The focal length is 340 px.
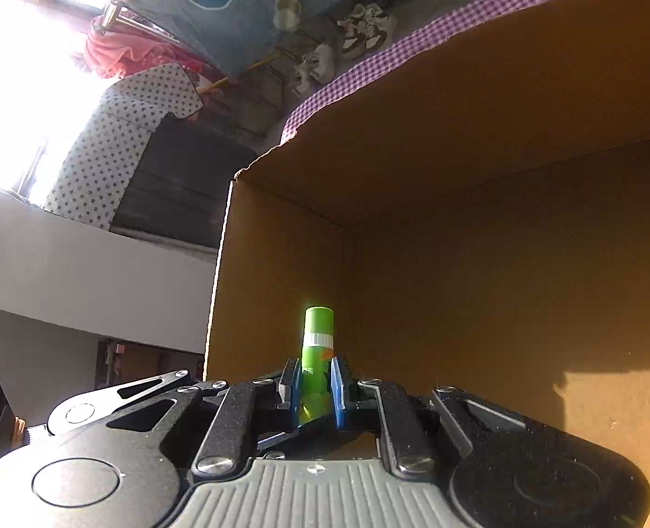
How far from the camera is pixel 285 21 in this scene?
1.156m

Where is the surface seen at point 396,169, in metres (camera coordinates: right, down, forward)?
(0.043, -0.058, 0.202)

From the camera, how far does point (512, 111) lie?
13.7 cm

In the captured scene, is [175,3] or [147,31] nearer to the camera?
[175,3]

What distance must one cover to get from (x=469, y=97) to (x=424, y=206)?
0.338 feet

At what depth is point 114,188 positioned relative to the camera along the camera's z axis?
848 millimetres

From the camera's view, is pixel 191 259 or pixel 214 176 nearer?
pixel 191 259

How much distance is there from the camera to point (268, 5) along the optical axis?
3.523 ft

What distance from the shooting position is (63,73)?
1.195m

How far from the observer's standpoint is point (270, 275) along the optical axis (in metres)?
0.232

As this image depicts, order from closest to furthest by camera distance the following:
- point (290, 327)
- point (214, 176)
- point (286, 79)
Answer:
point (290, 327) < point (214, 176) < point (286, 79)

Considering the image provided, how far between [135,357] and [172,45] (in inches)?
53.47

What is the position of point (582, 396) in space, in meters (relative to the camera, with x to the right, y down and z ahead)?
(0.130, 0.064, 0.128)

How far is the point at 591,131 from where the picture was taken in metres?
0.128

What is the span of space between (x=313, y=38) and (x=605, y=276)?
1.547m

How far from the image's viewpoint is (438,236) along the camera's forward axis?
0.218m

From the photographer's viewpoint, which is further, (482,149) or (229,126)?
(229,126)

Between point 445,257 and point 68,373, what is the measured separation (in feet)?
4.698

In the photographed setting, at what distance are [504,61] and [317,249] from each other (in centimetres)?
18.6

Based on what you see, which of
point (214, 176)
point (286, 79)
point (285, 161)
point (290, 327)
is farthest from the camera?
point (286, 79)

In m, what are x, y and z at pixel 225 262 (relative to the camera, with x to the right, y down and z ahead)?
(-0.062, -0.001, 0.211)

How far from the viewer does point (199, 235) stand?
1067 millimetres

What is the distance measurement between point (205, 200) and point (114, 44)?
3.266ft
